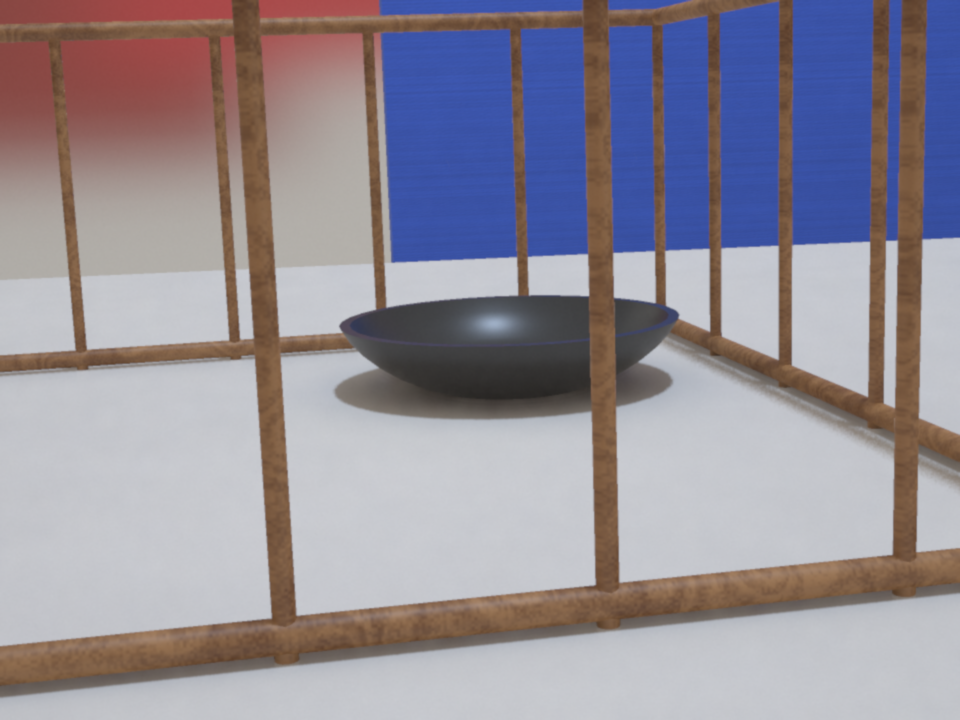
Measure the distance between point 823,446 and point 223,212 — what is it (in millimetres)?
217

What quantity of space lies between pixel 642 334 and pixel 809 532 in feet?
0.389

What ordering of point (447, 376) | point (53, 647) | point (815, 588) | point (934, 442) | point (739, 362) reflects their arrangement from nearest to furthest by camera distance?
point (53, 647) < point (815, 588) < point (934, 442) < point (447, 376) < point (739, 362)

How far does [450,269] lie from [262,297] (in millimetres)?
503

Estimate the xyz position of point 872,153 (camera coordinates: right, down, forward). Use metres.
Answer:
(0.089, -0.047, 0.321)

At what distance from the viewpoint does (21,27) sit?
0.427 meters

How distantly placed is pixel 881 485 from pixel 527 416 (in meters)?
0.102

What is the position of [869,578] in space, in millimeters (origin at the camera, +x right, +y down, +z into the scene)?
(60, 34, 217)

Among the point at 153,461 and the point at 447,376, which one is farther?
the point at 447,376

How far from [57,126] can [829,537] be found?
0.937ft

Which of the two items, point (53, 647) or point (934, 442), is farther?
point (934, 442)

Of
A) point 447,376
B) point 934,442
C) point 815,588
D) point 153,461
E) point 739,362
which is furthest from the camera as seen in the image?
point 739,362

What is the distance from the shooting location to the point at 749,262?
677 mm

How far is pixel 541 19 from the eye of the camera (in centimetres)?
45.7

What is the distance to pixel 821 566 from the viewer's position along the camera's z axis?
217 mm

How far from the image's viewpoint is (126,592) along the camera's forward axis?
9.26 inches

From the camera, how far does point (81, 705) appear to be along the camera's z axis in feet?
0.624

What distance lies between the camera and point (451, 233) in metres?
1.309

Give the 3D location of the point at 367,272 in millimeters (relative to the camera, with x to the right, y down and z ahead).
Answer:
(-55, -43, 694)

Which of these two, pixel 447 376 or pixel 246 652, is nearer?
pixel 246 652

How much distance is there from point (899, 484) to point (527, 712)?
73 millimetres

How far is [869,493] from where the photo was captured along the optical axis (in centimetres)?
27.8

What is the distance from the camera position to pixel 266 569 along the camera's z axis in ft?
0.803
